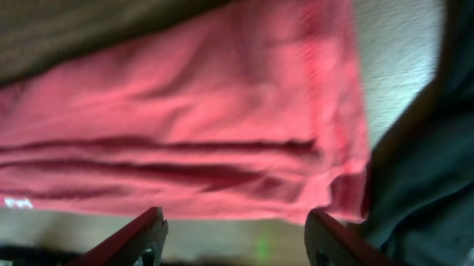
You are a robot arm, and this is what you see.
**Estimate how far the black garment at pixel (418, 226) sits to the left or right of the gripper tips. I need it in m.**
Right: 0.118 m.

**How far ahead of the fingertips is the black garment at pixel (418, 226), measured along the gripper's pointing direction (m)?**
Approx. 0.043 m.

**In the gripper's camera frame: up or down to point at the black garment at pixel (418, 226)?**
Down.

